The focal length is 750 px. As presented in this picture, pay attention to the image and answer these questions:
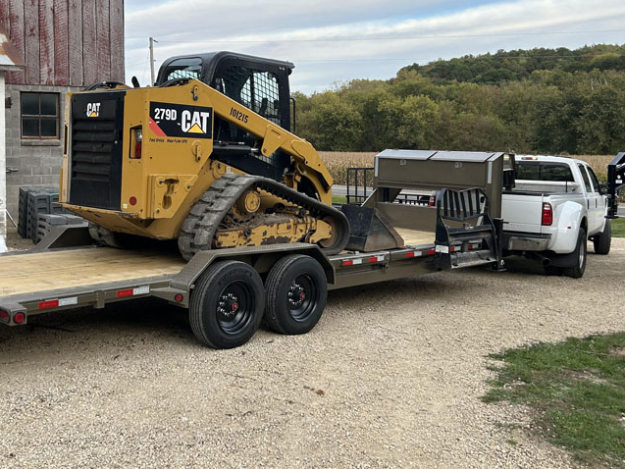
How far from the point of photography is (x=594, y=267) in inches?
508

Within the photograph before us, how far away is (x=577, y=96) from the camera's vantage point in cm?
5543

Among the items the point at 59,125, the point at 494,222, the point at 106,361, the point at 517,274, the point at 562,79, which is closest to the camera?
the point at 106,361

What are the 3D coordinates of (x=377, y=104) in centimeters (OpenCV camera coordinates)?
(594, -1201, 6918)

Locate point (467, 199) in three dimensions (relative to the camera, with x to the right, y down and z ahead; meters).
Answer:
(2.07, -0.48, 10.29)

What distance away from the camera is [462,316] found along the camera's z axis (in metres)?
8.86

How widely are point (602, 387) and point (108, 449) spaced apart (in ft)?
12.9

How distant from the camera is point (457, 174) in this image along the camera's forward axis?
10.4 m

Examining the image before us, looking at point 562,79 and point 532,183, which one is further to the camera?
point 562,79

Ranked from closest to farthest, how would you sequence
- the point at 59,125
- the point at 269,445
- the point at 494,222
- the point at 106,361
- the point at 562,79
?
the point at 269,445, the point at 106,361, the point at 494,222, the point at 59,125, the point at 562,79

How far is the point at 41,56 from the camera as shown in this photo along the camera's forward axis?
15779mm

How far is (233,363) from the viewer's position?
21.4ft

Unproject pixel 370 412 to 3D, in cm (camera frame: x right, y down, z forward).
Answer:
(41, 127, 554)

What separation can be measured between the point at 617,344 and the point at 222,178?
4.22 m

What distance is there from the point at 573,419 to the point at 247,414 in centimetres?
230

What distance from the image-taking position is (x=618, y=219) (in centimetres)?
2233

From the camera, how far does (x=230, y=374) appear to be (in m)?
6.24

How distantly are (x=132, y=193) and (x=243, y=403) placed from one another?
240 centimetres

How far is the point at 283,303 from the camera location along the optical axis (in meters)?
7.38

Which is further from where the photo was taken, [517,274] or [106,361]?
[517,274]

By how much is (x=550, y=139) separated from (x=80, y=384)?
181 ft

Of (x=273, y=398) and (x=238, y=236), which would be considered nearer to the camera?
(x=273, y=398)

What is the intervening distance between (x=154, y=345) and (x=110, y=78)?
11.4 meters
